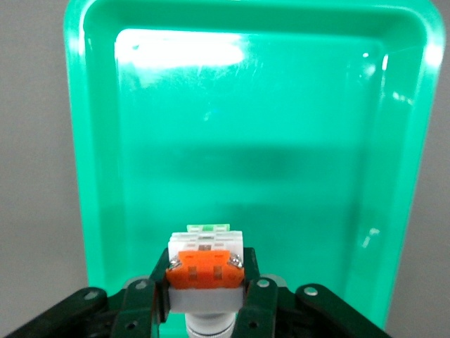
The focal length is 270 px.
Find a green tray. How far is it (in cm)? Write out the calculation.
Location: (271, 117)
Edges: (76, 163), (418, 163)
Size in the image = 418 - 76 = 342 px
Physical size ≈ 26.0 cm
Depth = focal length * physical size / size in the image = 270 * 26.0 / 342 = 20.5 cm
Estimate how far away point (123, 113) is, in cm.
22.2
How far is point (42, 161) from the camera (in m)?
0.231
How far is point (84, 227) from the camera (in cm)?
21.3
